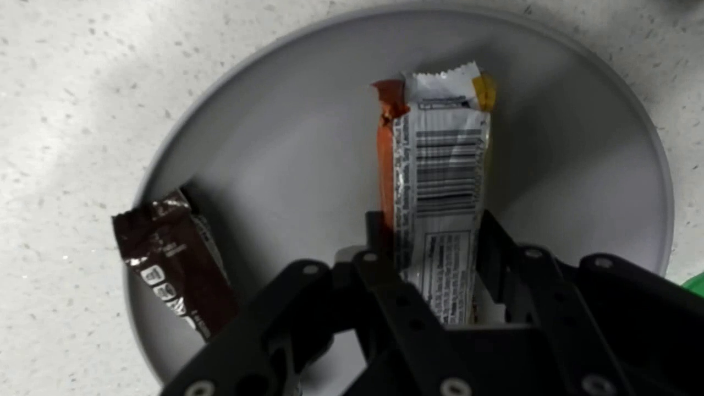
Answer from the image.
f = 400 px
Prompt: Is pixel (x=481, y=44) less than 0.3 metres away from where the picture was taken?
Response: Yes

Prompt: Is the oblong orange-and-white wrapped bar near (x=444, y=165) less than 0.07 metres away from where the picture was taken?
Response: No

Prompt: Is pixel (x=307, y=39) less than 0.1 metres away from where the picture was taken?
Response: No

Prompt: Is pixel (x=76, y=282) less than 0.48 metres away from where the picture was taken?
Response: Yes

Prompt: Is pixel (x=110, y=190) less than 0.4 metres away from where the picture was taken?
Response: Yes

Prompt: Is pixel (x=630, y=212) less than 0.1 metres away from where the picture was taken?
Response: No

